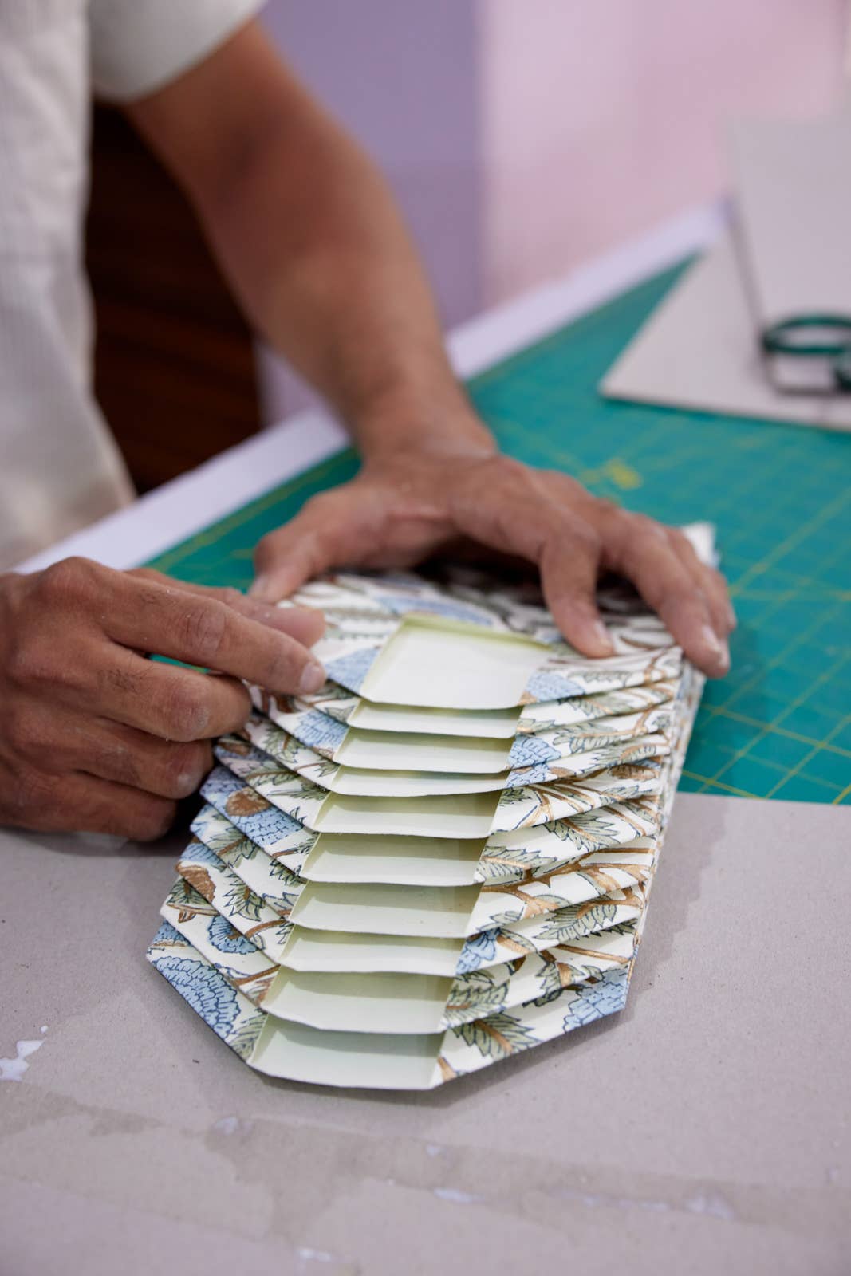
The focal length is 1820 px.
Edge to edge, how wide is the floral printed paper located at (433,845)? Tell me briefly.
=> 17.2 cm
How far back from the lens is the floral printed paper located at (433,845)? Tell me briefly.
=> The depth is 66.8 cm.
